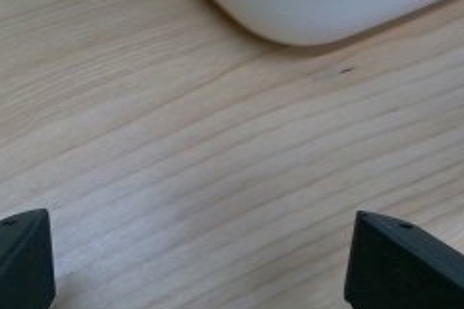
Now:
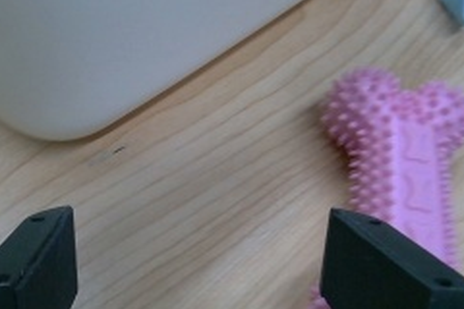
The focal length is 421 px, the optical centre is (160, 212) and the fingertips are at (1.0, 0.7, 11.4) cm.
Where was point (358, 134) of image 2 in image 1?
out of view
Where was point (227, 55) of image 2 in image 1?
out of view
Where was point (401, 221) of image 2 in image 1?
out of view
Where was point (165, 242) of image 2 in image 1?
[407, 175]
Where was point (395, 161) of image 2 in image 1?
out of view
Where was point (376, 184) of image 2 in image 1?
out of view
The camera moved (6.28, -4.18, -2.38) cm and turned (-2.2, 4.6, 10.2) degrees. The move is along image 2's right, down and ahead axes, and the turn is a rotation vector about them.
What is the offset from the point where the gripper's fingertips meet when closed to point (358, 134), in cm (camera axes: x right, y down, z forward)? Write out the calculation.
Same point in image 1: out of view, so can't triangulate
Depth by eye: about 16.4 cm
Right of the camera = (x - centre x) * depth / focal length = (358 - 160) * 16.4 / 421 = 7.7 cm
Down from the camera = (y - centre y) * depth / focal length = (134 - 212) * 16.4 / 421 = -3.0 cm
Offset = (right, down, depth) - fingertips = (7.7, -3.0, 16.4) - (1.0, 0.7, 11.4) = (6.7, -3.7, 5.0) cm
Is that point where the fingertips would close? no
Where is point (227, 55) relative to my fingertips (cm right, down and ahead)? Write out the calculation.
Same point in image 1: out of view, so can't triangulate
Depth by eye: about 20.6 cm
Right of the camera = (x - centre x) * depth / focal length = (227 - 160) * 20.6 / 421 = 3.3 cm
Down from the camera = (y - centre y) * depth / focal length = (55 - 212) * 20.6 / 421 = -7.7 cm
Offset = (right, down, depth) - fingertips = (3.3, -7.7, 20.6) - (1.0, 0.7, 11.4) = (2.3, -8.4, 9.2) cm
Is that point where the fingertips would close? no
